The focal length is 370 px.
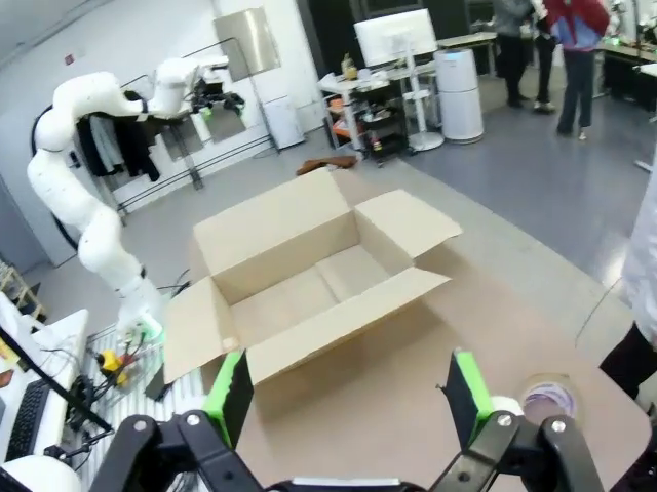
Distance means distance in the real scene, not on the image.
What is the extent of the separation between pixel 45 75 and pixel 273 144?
9.772ft

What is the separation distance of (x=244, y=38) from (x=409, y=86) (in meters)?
1.954

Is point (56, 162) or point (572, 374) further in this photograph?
point (56, 162)

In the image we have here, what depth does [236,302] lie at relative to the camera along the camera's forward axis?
81.9 centimetres

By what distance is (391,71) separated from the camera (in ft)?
10.439

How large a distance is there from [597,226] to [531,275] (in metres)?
0.700

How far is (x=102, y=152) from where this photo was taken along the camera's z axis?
336.6 centimetres

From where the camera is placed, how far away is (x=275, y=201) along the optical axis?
2.671 feet

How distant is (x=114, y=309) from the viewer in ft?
8.521

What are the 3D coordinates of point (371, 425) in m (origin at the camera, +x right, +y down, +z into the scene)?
(0.064, 0.260, 0.514)

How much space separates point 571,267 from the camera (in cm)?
172.1

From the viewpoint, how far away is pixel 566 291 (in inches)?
63.51

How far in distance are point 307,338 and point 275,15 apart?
4.297 meters

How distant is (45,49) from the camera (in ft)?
9.026

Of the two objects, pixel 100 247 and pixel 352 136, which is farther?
pixel 352 136

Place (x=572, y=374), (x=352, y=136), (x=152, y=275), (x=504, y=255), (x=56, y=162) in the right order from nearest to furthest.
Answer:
(x=572, y=374)
(x=56, y=162)
(x=504, y=255)
(x=152, y=275)
(x=352, y=136)

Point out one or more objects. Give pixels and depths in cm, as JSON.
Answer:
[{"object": "box", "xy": [308, 277], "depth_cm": 83.0}]

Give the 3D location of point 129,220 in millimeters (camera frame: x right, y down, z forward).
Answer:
(-2391, -407, 3958)
